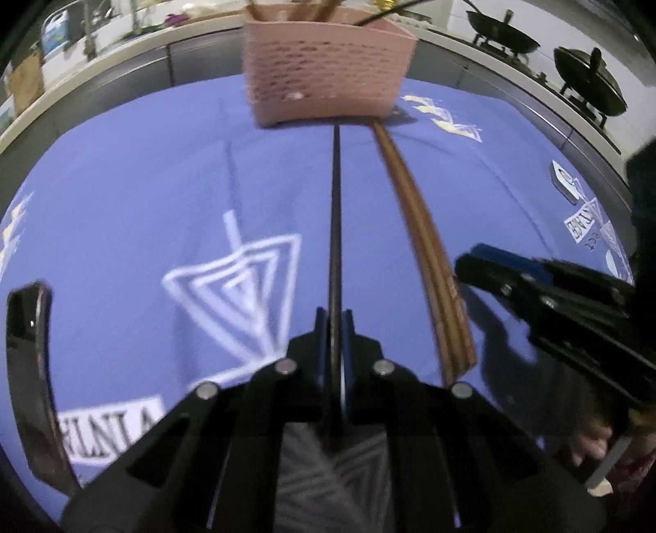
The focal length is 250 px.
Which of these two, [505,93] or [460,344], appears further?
[505,93]

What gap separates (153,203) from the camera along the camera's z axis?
145 mm

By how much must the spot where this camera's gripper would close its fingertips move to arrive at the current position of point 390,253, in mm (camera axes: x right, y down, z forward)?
(36, -39, 22)

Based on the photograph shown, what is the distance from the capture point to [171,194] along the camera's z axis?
0.496ft

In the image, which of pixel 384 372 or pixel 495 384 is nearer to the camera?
pixel 384 372

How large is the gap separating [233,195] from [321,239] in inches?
2.67

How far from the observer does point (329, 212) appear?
0.530ft

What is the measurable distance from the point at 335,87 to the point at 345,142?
0.184 ft

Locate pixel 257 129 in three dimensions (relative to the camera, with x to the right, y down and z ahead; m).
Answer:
(-0.068, -0.118, 0.201)

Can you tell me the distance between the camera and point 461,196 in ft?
0.636

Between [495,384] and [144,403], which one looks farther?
[495,384]

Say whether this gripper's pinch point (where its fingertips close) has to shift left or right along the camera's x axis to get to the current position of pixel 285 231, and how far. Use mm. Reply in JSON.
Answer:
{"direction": "left", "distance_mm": 27}

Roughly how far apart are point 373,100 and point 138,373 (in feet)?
0.959

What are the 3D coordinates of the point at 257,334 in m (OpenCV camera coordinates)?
(-0.037, 0.037, 0.117)

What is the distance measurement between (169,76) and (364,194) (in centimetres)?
67.8

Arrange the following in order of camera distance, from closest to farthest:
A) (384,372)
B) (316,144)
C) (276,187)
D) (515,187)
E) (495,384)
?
(384,372)
(495,384)
(276,187)
(316,144)
(515,187)

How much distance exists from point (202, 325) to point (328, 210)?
10.3cm

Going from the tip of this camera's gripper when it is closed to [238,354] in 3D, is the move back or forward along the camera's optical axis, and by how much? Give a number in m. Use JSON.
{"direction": "back", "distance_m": 0.020}

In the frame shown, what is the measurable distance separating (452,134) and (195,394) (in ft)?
1.090

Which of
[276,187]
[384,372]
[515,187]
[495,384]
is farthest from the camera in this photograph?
[515,187]

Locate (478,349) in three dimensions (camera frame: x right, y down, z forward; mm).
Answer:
(89, 54, 129)

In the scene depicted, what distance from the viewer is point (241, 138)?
0.192 metres

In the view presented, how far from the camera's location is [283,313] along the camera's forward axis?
124 mm

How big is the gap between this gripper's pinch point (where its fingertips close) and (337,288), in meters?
0.020

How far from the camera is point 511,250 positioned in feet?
0.565

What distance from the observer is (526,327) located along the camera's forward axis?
5.54 inches

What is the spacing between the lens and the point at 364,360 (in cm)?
8.4
